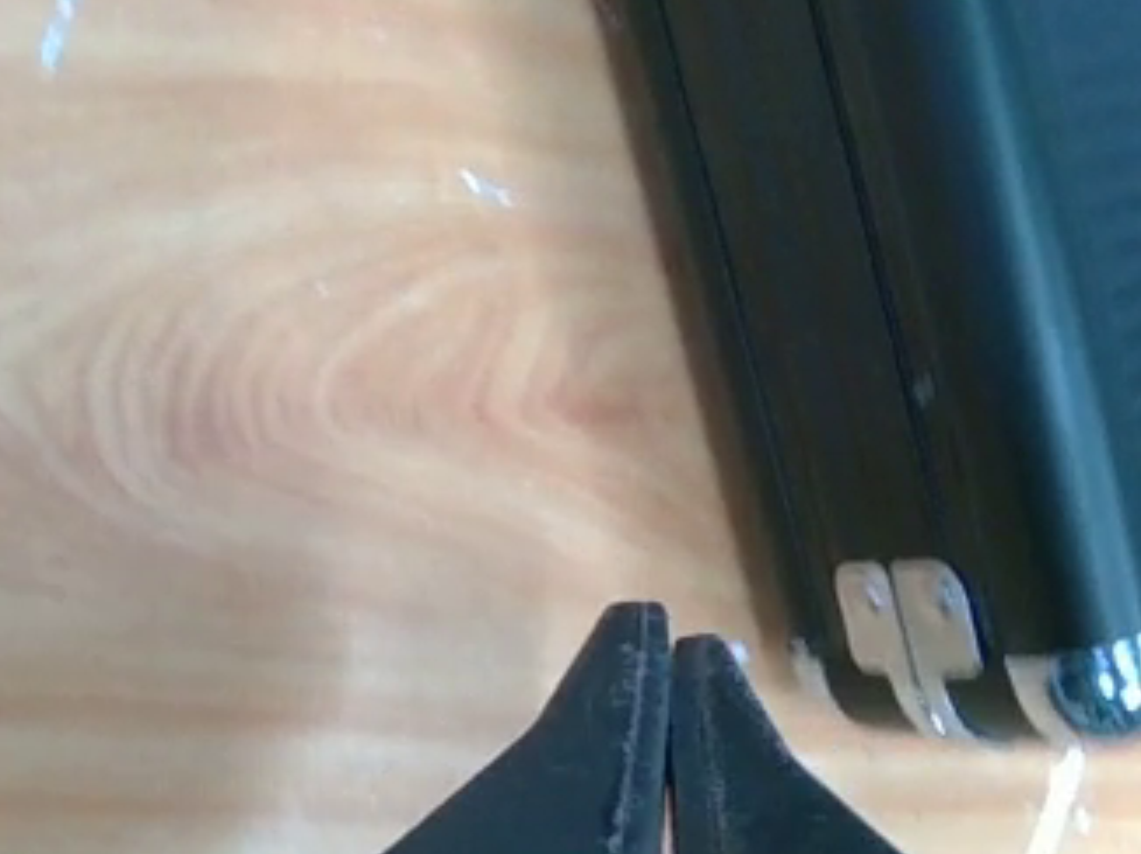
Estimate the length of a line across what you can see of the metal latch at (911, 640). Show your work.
Physical size ≈ 2.3 cm
Edges: (898, 562), (927, 731)
Size in the image = √((927 - 898)² + (731 - 562)²) = 171 px
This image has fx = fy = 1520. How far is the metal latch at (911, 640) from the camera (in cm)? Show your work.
Depth = focal length × physical size / size in the image = 1520 × 2.3 / 171 = 20.4 cm
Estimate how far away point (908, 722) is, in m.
0.195
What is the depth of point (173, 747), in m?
0.169
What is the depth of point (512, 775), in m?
0.101
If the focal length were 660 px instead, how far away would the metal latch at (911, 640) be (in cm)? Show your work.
Depth = focal length × physical size / size in the image = 660 × 2.3 / 171 = 8.9 cm
